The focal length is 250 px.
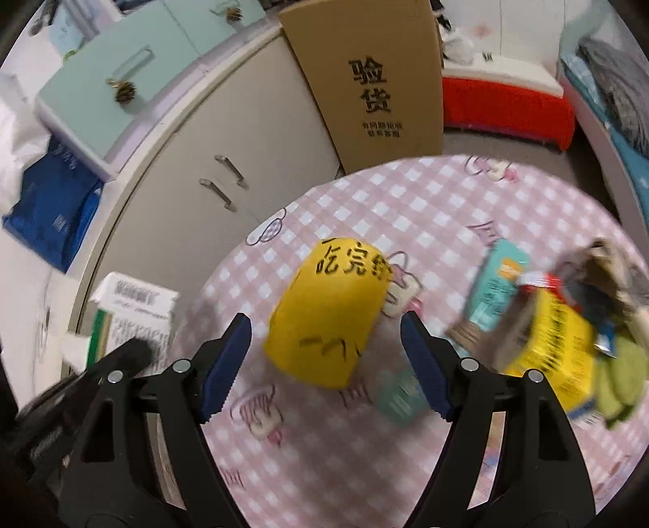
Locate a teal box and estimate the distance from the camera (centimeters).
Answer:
(494, 284), 13.7 centimeters

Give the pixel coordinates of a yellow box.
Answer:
(556,345)

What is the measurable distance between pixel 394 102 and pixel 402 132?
5.26 inches

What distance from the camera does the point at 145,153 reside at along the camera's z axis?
0.345 meters

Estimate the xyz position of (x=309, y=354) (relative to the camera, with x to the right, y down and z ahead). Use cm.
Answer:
(-0.9, 5.7, 12.9)

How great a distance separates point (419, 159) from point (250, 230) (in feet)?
1.665

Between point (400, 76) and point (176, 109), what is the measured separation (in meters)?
0.636

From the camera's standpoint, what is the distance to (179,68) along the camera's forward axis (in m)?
0.407

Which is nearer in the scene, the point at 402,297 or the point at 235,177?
the point at 402,297

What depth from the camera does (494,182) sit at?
18.5 cm

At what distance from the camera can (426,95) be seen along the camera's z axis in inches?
25.78

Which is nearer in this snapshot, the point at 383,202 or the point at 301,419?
the point at 301,419

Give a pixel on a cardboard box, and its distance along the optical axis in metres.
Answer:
(373, 81), 0.658 metres

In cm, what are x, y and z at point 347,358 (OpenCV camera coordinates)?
(1.3, 6.5, 14.0)

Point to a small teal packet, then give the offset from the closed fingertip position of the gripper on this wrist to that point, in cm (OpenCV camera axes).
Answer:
(400,396), offset (4.8, 6.1, 1.3)

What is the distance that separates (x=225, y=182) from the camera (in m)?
0.530

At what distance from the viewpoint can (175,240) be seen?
42.9 cm

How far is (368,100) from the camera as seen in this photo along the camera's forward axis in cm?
73.6

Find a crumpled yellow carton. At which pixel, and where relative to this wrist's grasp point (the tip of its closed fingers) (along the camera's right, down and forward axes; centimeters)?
(328,312), offset (0.0, -0.2, 0.7)

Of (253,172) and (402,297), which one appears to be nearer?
(402,297)

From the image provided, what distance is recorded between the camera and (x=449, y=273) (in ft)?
0.552

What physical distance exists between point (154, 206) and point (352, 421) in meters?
0.449
